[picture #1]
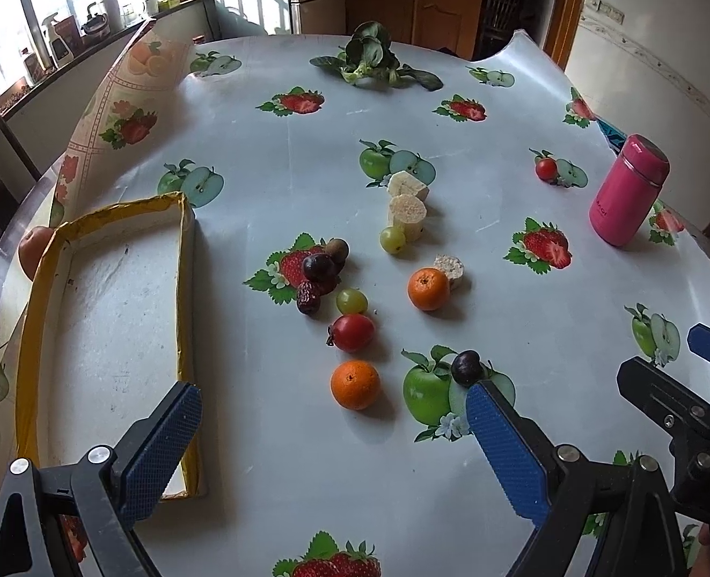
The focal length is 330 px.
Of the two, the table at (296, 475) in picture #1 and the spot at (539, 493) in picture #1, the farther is the table at (296, 475) in picture #1.
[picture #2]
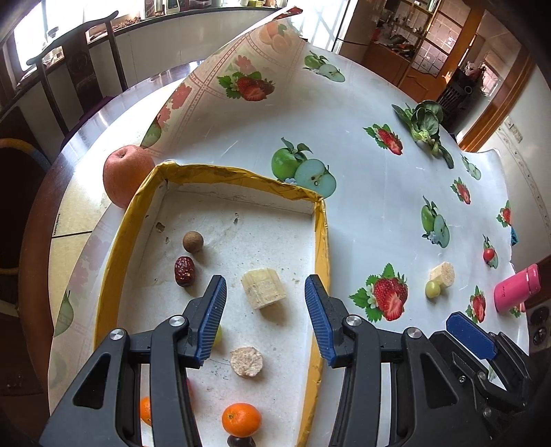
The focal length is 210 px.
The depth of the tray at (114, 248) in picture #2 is 15.0 cm.
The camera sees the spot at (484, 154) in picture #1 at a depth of 39.8 cm.
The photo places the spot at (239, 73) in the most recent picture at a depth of 28.3 cm.
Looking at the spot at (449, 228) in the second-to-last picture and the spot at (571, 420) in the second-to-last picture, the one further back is the spot at (449, 228) in the second-to-last picture.
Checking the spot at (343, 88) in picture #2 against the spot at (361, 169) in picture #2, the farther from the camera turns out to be the spot at (343, 88) in picture #2.
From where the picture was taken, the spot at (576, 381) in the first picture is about 23.6 cm away.
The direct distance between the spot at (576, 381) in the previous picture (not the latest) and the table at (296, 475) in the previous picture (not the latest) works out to 24.4 cm.
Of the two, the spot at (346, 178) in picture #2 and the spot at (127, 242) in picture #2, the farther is the spot at (346, 178) in picture #2.
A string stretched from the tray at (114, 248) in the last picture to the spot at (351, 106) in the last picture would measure 40.3 cm.
